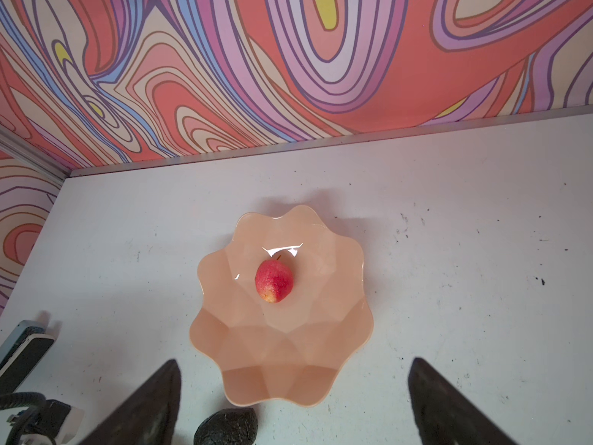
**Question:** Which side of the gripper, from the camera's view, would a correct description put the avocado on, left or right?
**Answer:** left

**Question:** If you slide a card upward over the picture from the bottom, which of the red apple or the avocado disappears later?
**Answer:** the red apple

